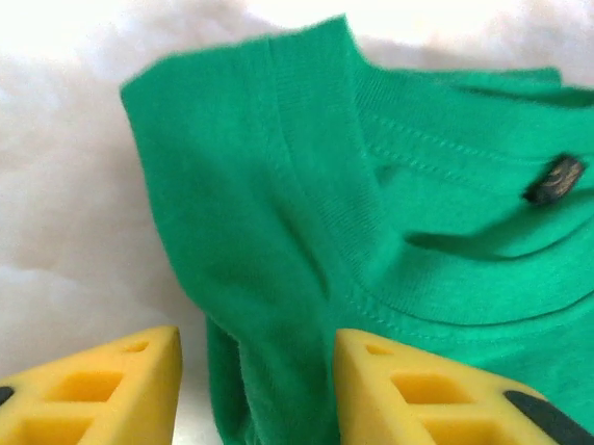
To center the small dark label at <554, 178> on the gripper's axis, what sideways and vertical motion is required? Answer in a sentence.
To line the gripper up with the small dark label at <554, 178> in its own frame, it should move 0.090 m to the right and 0.024 m up.
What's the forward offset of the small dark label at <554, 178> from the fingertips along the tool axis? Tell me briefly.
About 0.045 m, forward only.
